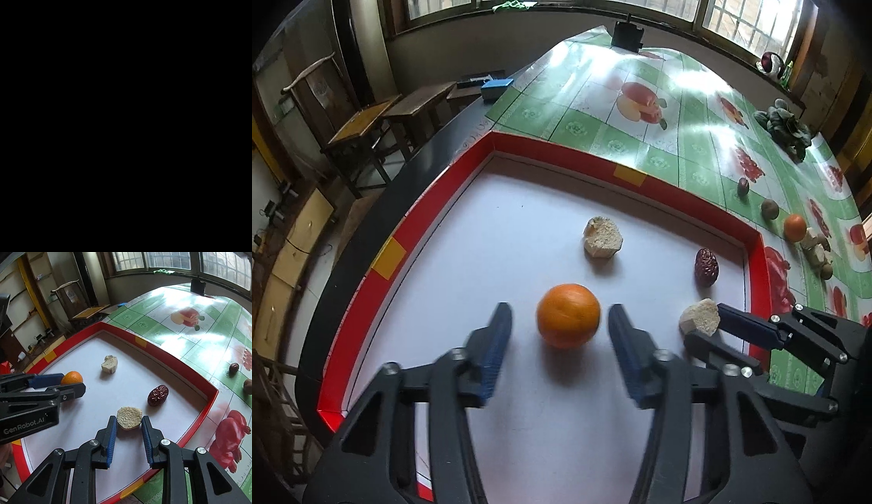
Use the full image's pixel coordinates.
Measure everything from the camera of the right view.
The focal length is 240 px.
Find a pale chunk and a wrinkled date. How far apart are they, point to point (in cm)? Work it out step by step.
Pale chunk: at (603, 243), depth ≈ 15.2 cm
Wrinkled date: at (706, 267), depth ≈ 15.0 cm
Offset across the image ≈ 8.1 cm
Depth offset = 15.2 - 15.0 = 0.2 cm
Total distance = √(offset across the image² + depth offset²) = √(8.1² + 0.2²) = 8.1 cm
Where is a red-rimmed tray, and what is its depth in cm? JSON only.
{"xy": [547, 153], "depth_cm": 19.1}
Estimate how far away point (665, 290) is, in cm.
15.3
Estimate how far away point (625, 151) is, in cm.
23.5
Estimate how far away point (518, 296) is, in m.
0.145
